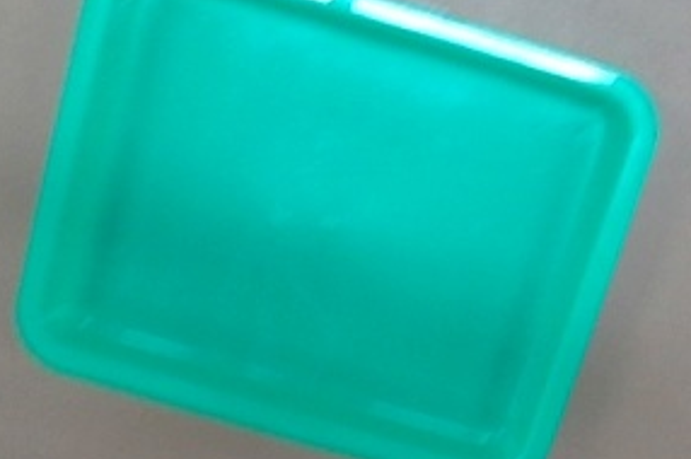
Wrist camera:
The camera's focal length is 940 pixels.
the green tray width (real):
34 centimeters
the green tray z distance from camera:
58 centimeters
